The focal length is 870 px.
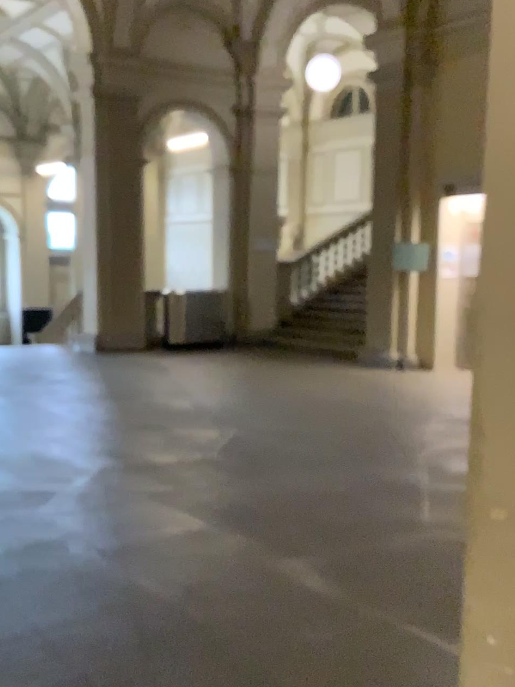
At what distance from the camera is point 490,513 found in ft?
7.56

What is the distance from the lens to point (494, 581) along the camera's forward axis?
7.55 ft

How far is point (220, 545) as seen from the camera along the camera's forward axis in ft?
15.3

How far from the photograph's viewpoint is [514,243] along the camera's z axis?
2.22 meters

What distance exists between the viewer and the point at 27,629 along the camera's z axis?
11.7 feet

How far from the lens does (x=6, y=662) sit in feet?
10.7

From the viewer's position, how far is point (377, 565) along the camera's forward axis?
441cm

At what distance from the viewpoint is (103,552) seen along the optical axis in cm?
449
